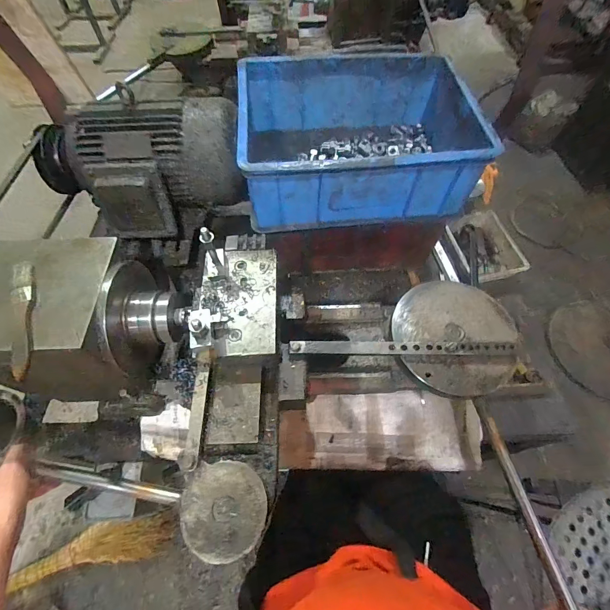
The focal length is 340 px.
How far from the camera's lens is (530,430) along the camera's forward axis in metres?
0.597

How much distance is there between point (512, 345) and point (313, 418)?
12.95 inches

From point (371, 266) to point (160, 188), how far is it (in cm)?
44.0

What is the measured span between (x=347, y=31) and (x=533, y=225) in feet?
4.552

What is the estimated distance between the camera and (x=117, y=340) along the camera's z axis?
41.8 cm

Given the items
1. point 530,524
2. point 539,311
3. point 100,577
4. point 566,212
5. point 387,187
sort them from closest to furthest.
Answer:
point 530,524, point 387,187, point 100,577, point 539,311, point 566,212

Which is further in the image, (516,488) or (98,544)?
(98,544)

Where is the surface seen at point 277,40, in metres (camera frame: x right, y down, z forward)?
(-0.084, -0.808, 1.040)

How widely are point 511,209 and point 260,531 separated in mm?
2009

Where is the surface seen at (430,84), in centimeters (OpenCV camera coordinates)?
(25.4, -44.7, 69.0)

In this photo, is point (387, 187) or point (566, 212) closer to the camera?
point (387, 187)

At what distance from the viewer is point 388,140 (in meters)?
0.707

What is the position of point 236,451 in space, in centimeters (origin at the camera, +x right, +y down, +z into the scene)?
(-9.1, 19.5, 45.4)

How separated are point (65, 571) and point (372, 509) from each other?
44.18 inches

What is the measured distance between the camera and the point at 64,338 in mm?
366

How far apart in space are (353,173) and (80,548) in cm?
139.2

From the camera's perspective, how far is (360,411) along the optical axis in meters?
0.578

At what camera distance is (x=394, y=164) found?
52.3cm

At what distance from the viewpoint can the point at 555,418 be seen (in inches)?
23.57

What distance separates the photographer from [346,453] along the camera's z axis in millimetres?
578

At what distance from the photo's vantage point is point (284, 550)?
1.850 feet

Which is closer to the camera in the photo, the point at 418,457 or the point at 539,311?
the point at 418,457

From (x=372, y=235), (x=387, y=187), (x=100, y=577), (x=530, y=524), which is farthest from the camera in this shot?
(x=100, y=577)
